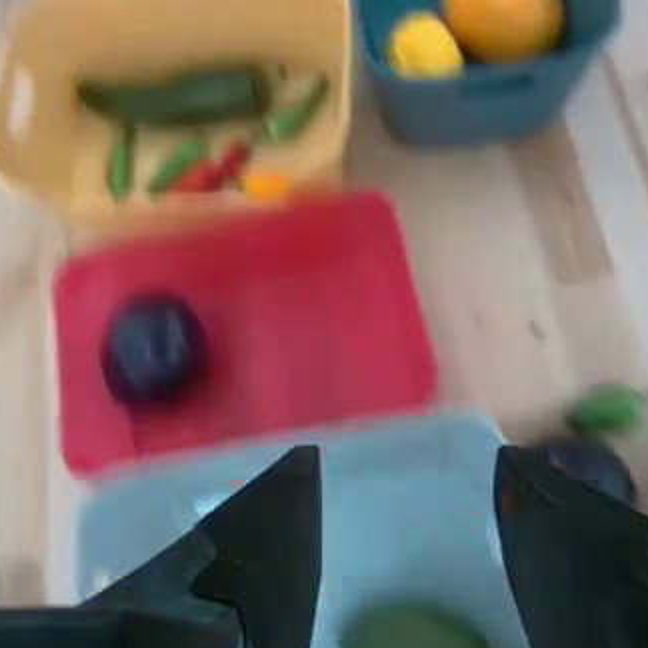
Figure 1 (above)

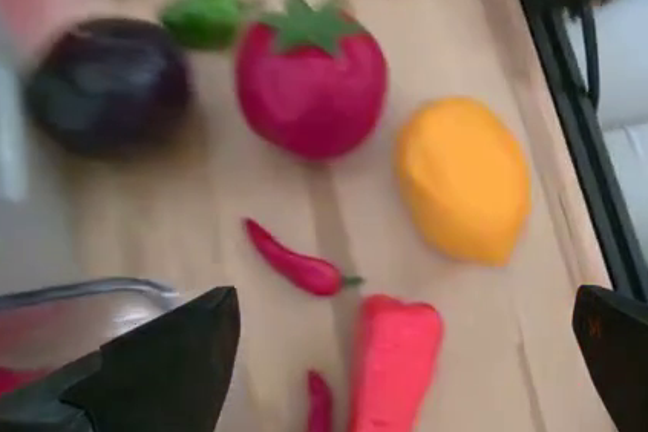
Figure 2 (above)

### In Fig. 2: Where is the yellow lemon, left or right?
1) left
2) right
2

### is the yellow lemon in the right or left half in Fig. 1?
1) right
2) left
1

